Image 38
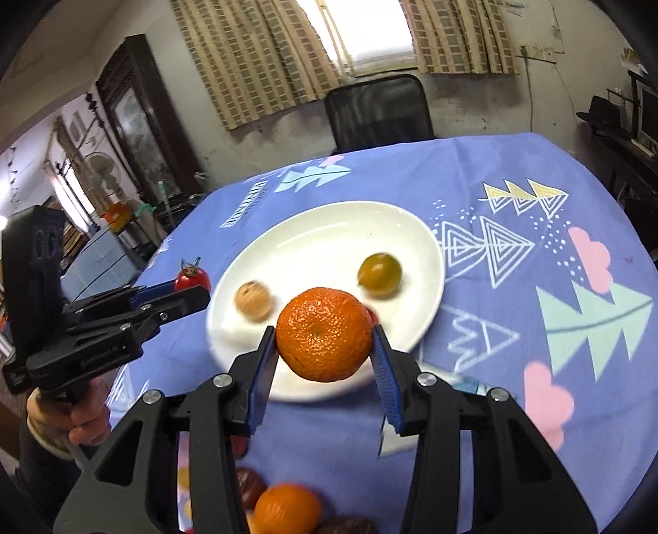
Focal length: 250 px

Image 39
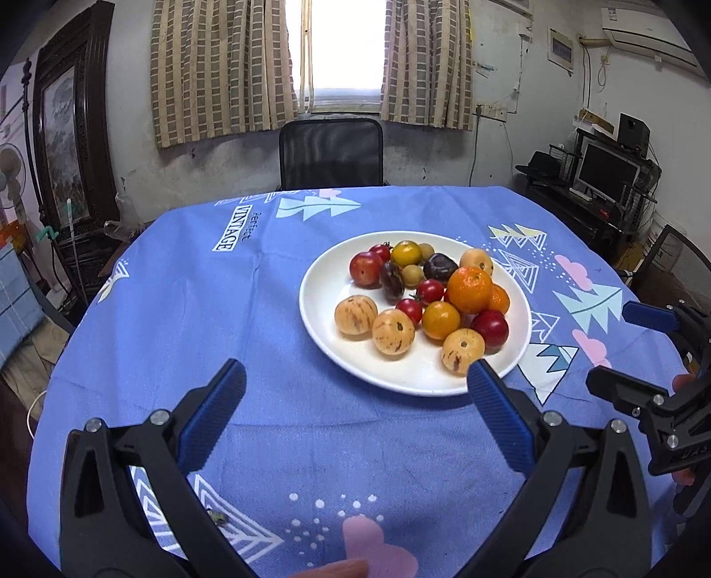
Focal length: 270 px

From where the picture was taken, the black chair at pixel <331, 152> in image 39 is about 102.5 centimeters away.
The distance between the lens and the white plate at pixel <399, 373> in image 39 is 23.5 centimeters.
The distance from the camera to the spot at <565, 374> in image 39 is 22.1 centimeters.
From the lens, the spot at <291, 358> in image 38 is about 10.1 centimeters away.
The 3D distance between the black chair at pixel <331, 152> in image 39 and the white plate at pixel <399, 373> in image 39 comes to 100.8 centimeters.
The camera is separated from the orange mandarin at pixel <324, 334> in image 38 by 10.0 centimeters.
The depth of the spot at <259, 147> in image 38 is 134.7 centimeters.
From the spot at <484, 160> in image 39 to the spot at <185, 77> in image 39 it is 160.9 centimeters.
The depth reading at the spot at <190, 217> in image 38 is 61.1 centimeters.
